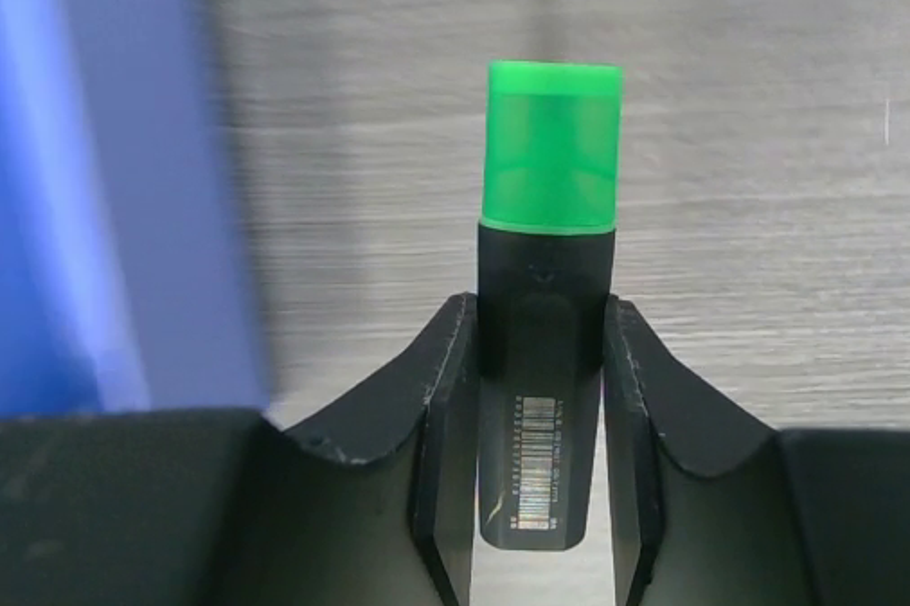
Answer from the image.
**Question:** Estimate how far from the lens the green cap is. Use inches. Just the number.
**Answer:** 5.0

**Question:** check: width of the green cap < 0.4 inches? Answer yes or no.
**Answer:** No

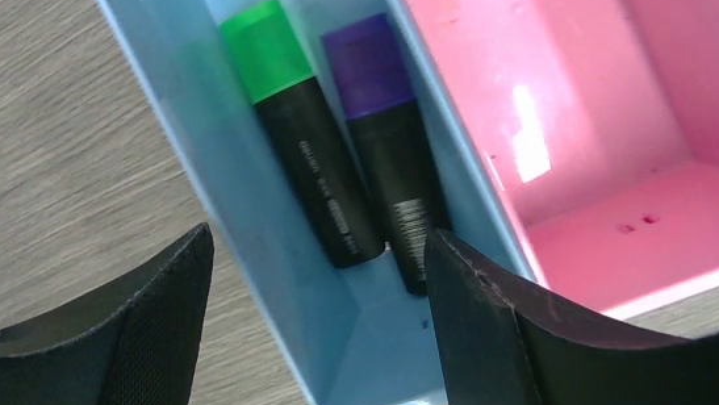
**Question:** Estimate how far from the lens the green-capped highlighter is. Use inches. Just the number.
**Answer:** 7.4

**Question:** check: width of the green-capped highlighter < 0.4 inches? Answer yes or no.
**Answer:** No

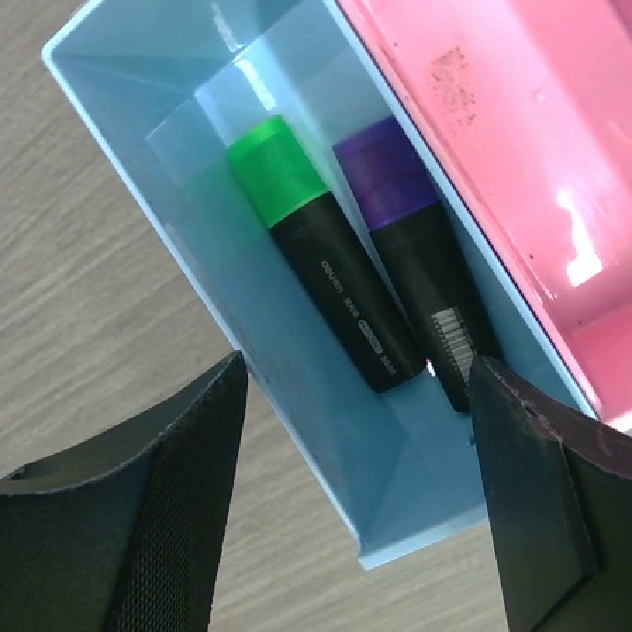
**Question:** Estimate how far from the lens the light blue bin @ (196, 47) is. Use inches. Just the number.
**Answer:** 7.1

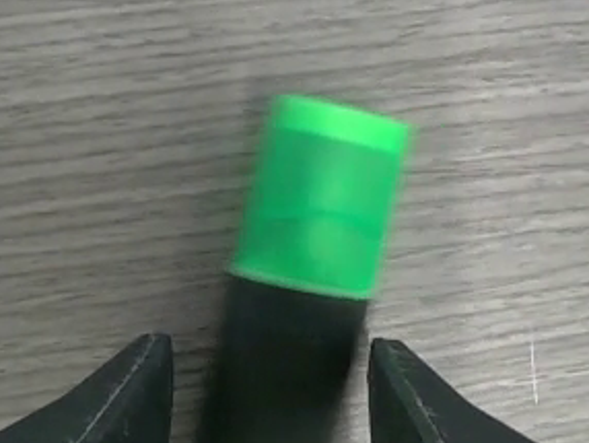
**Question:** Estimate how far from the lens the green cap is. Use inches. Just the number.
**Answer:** 5.1

